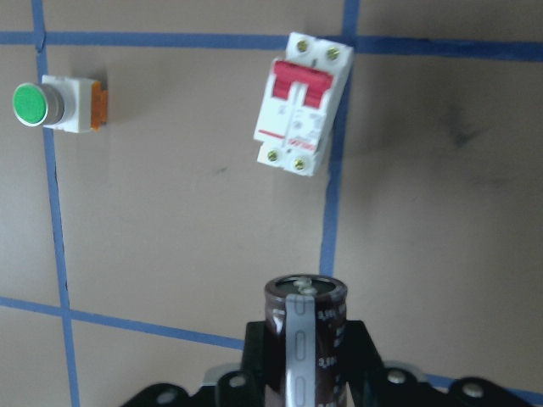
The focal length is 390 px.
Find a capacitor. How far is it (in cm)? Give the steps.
Position in the image: (306, 309)
Edges: (265, 340), (342, 340)
Size in the image = 342 - 265 = 77 px
Real size: about 2.7 cm
Distance = focal length * real size / size in the image = 390 * 2.7 / 77 = 13.7 cm
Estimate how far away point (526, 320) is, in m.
0.28
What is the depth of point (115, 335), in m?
0.36
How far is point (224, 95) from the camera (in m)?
0.28
